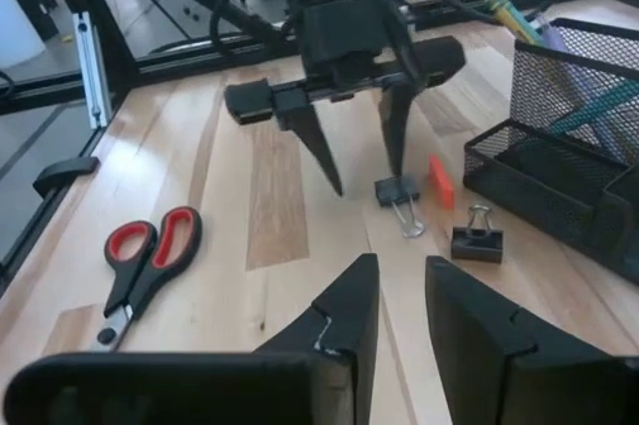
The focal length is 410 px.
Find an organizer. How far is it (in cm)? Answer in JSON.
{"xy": [587, 96], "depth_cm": 26.5}
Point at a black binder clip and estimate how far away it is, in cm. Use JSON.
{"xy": [476, 242], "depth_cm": 26.6}
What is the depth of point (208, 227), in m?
0.33
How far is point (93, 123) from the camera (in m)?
0.50
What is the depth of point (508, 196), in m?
0.29
